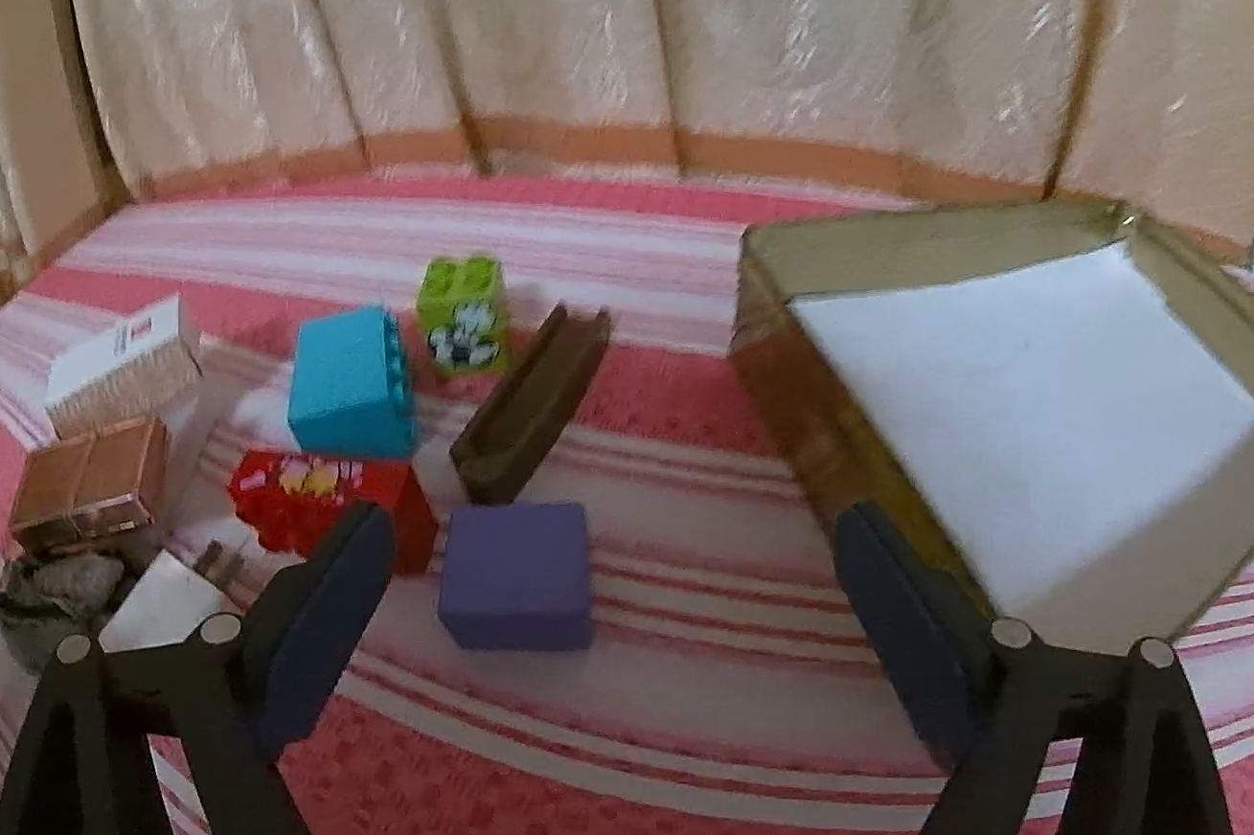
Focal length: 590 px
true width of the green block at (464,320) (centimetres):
3
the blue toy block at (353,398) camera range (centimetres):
18
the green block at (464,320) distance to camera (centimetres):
22
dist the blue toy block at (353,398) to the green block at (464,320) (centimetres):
6
